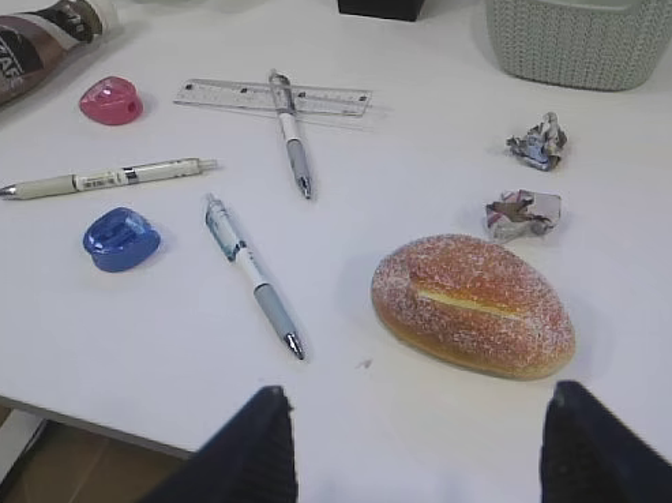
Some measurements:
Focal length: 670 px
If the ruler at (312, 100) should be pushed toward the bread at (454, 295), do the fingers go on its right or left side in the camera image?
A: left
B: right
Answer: A
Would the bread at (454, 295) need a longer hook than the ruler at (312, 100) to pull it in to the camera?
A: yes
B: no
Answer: B
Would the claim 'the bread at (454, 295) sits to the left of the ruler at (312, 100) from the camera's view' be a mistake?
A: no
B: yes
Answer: B
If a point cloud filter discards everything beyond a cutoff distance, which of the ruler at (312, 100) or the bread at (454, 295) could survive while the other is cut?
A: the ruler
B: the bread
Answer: B
